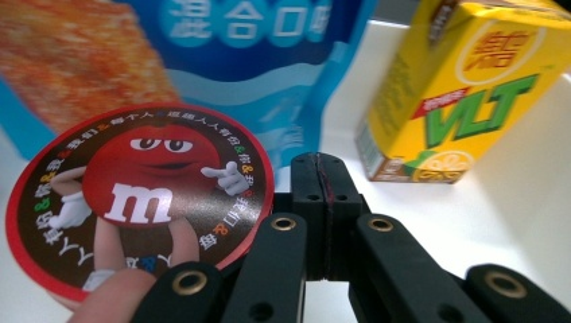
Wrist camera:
Question: From the camera's point of view, which is nearer: the point at (108, 63) or the point at (356, 119)?
Answer: The point at (108, 63).

Question: Report the depth value at the point at (422, 146). I need it in centimetres.
Answer: Approx. 16.6 cm.

Question: Distance from camera to the point at (20, 53): does it exceed 19 cm? Yes or no?
Answer: No.

Question: So how far away from us is the point at (391, 45) in this picture? I need it in centimetres.
Answer: Approx. 17.1 cm.

